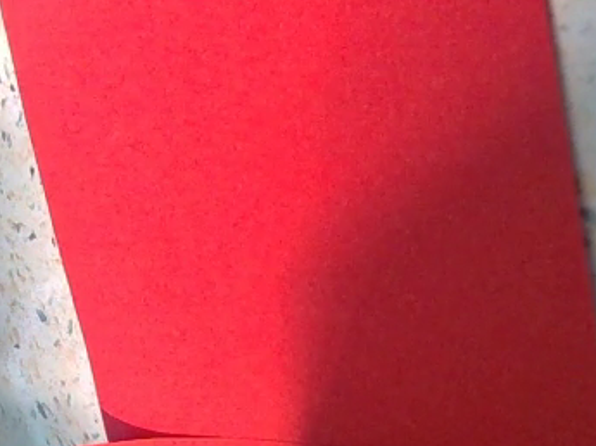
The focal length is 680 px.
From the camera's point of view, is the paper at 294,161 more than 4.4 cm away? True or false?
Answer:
true
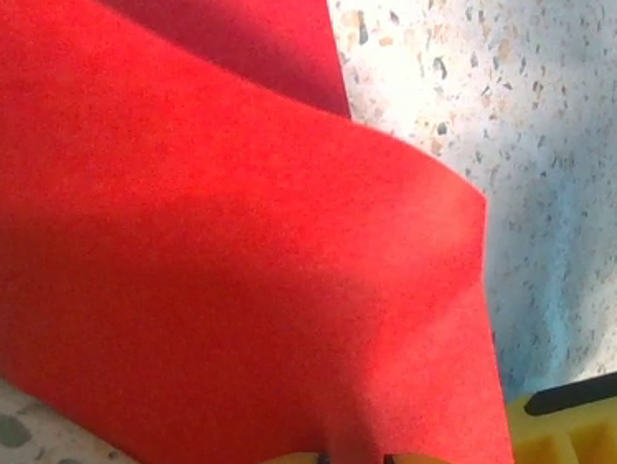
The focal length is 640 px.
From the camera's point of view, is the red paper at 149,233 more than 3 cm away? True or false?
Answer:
true
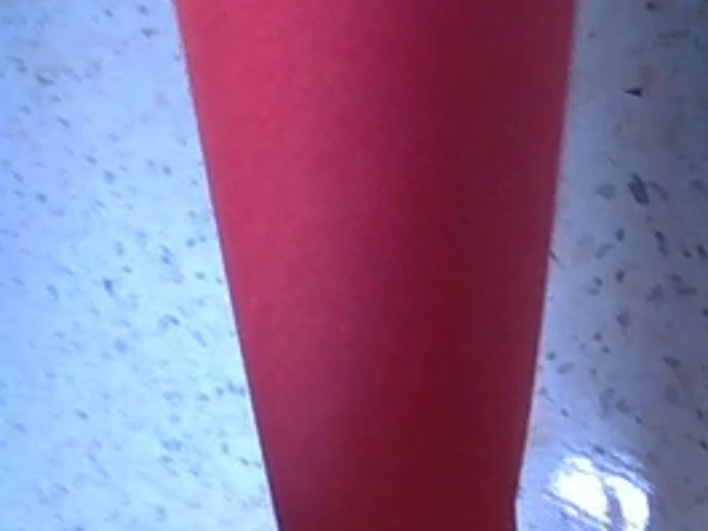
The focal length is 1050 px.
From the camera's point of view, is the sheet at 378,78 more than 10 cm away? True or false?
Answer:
false
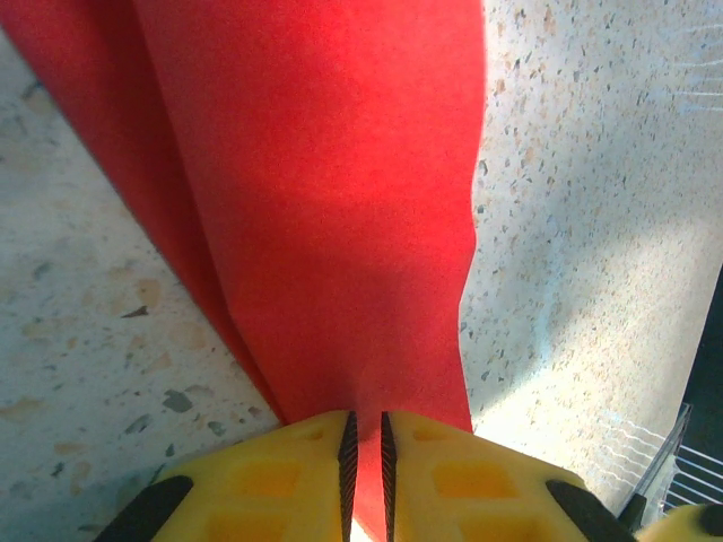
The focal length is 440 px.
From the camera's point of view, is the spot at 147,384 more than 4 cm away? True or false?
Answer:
true
